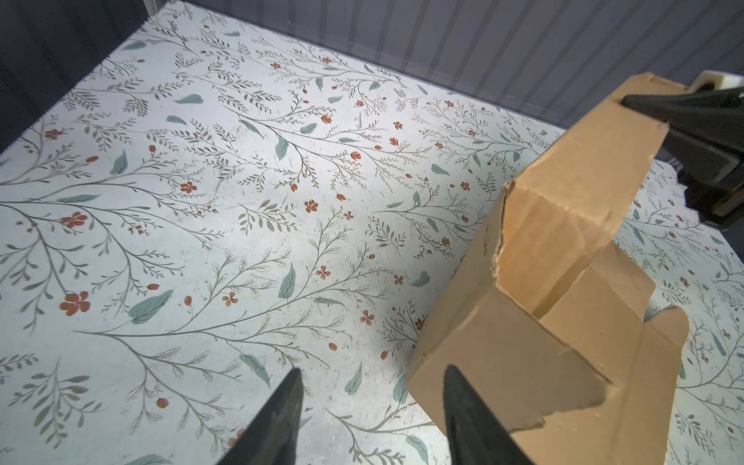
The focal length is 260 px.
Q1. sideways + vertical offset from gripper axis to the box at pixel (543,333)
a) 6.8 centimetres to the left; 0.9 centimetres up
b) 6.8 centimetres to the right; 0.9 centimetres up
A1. b)

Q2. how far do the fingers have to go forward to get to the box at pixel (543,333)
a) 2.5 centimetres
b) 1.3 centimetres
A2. b)

